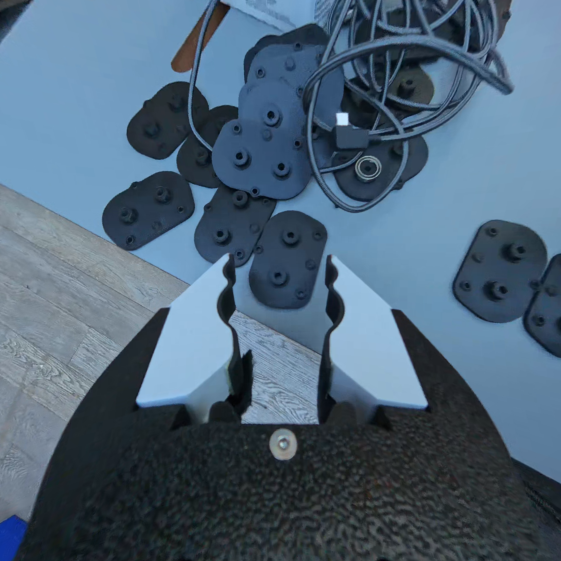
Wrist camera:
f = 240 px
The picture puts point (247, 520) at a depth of four centimetres.
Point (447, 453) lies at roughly five centimetres from the camera.
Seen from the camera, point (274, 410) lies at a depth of eighty-five centimetres.
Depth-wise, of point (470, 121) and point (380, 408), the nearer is point (380, 408).
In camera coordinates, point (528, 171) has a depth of seventeen centimetres.
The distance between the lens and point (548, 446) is fourteen centimetres.
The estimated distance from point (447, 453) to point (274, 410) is ninety centimetres.
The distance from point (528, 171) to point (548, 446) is eighteen centimetres.
